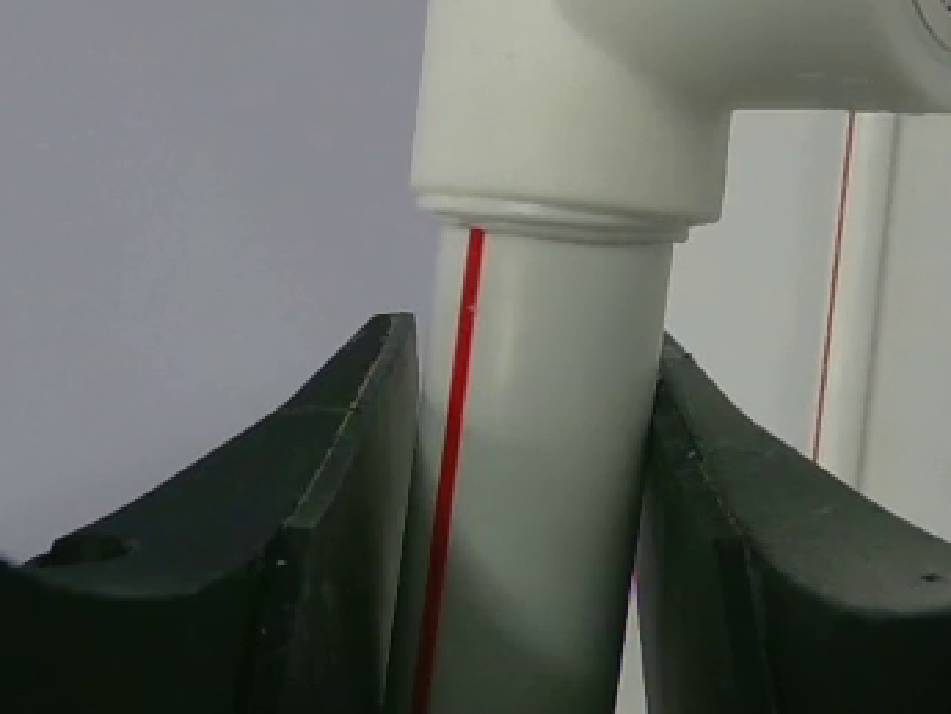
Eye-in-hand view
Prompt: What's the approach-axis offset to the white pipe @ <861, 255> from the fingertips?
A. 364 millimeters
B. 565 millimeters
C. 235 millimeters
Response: C

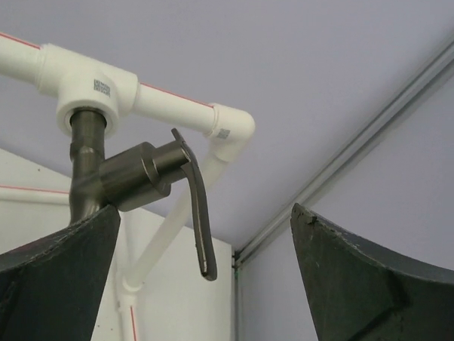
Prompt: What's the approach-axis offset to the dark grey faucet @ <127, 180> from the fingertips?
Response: 8 millimeters

